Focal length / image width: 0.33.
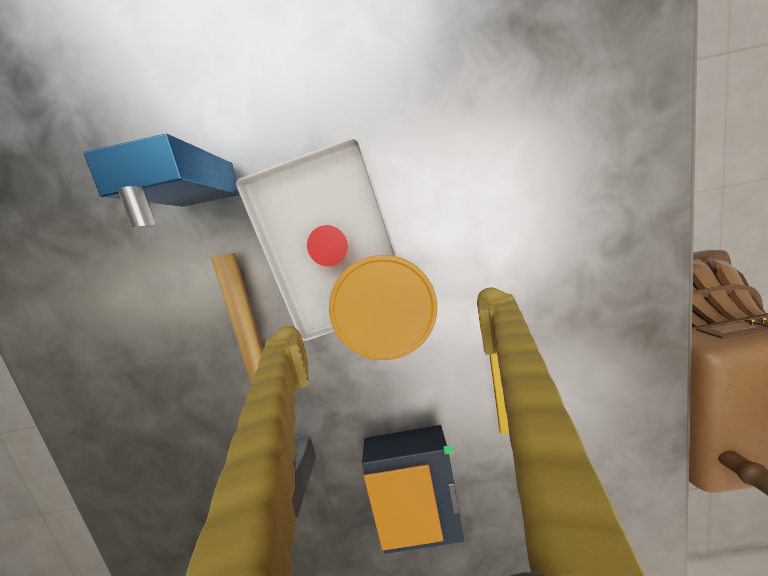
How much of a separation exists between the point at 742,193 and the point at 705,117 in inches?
14.22

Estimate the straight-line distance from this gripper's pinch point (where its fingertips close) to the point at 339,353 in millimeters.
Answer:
197

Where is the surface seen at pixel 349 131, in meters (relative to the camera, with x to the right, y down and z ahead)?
(-0.043, -0.193, 0.347)

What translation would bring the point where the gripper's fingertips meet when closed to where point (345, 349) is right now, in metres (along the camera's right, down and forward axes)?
(-0.061, 0.054, 0.173)

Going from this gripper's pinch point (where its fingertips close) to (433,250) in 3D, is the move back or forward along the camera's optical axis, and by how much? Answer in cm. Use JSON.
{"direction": "forward", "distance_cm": 14.5}

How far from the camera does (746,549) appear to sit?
153.0cm

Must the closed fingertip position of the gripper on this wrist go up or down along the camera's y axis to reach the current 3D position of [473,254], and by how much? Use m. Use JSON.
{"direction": "up", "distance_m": 0.079}

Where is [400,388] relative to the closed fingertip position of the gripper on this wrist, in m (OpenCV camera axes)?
(0.019, 0.114, 0.185)

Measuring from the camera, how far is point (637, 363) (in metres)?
0.407

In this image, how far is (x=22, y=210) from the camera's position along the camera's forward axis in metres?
0.367

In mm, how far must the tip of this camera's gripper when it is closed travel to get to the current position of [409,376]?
207

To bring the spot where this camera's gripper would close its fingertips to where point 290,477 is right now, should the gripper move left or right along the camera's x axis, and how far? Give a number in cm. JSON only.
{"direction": "left", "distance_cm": 4.1}

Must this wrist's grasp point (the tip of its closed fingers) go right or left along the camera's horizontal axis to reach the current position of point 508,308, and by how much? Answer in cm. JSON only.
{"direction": "right", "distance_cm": 7.7}

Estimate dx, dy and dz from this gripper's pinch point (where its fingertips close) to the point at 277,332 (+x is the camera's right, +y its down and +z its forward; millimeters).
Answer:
(-87, 0, -16)

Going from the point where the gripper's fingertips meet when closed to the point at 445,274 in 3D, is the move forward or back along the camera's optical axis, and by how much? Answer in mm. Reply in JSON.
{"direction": "forward", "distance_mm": 151}

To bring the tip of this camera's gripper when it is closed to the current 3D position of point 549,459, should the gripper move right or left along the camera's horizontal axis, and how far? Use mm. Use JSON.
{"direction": "right", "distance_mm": 37}

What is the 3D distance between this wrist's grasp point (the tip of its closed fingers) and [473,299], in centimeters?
19.8

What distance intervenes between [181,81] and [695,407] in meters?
1.085

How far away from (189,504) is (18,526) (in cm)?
218.3

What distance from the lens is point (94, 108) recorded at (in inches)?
13.51
